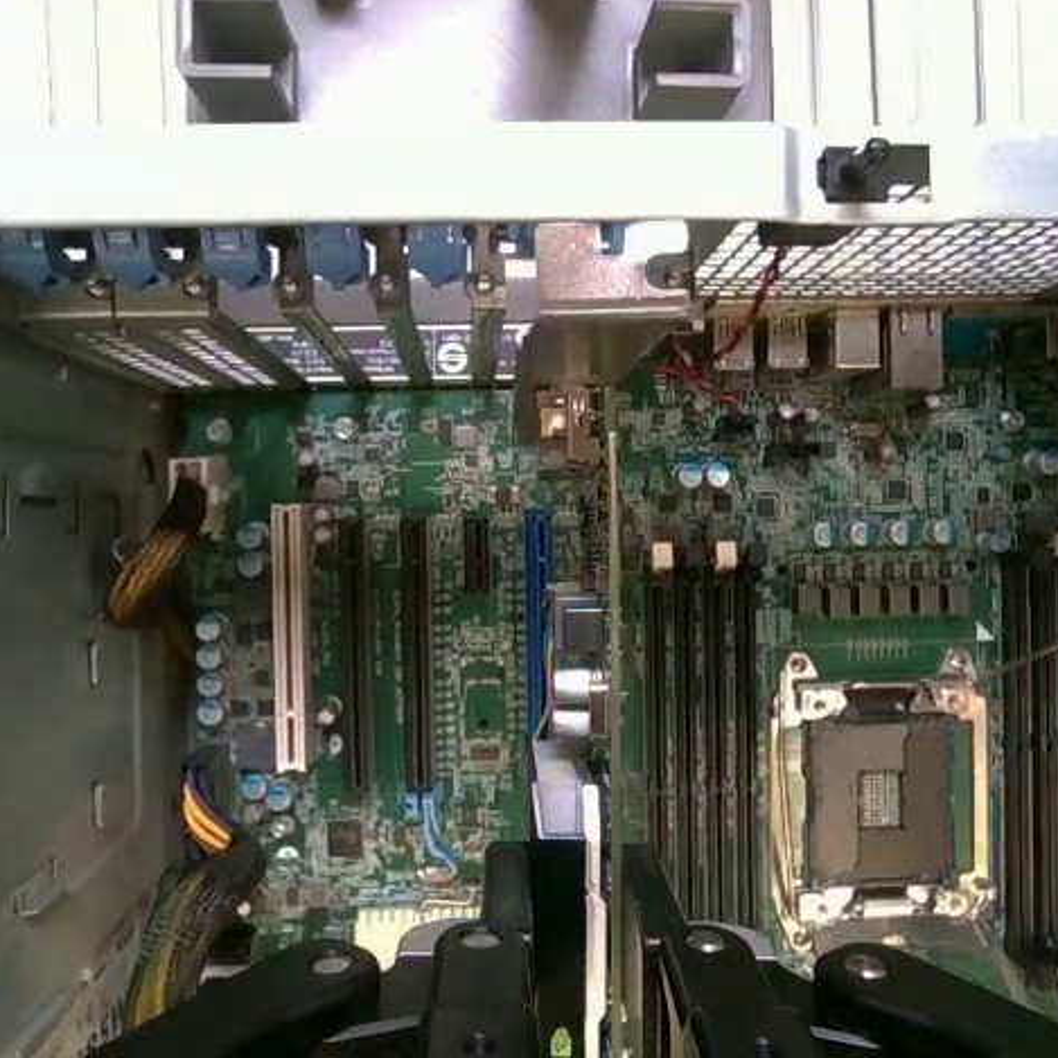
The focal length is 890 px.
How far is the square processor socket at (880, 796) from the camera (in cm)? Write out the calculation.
Real size ≈ 8.1 cm
Opposite edges: (877, 682), (884, 919)
Apparent size = sqrt((884 - 877)^2 + (919 - 682)^2) = 237 px
Distance from the camera = focal length * real size / apparent size = 890 * 8.1 / 237 = 30.4 cm
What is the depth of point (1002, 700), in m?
0.305
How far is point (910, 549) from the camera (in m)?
0.303
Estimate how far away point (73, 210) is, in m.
0.145
